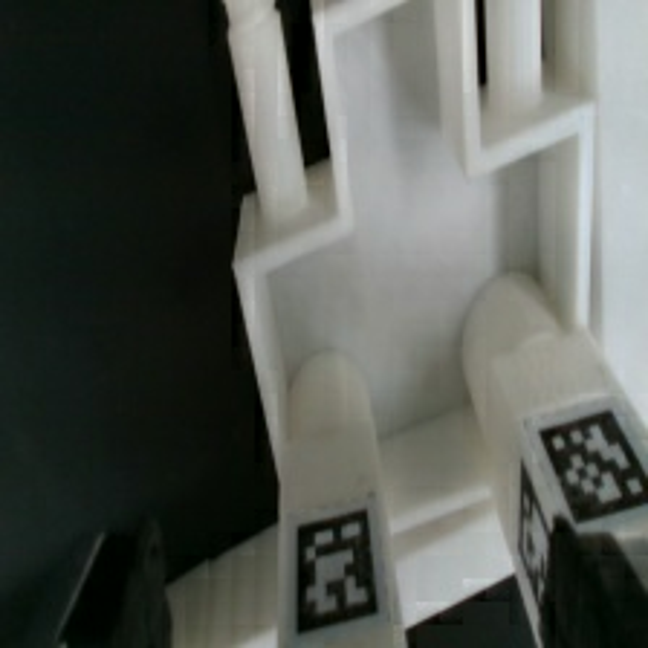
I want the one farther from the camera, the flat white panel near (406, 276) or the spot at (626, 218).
The flat white panel near (406, 276)
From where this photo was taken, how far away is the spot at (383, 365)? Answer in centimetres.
17 cm
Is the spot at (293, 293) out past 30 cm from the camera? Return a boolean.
False
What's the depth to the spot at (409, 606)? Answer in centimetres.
17 cm
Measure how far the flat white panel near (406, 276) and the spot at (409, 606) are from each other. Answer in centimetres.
7 cm
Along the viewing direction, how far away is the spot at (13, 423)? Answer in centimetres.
17 cm
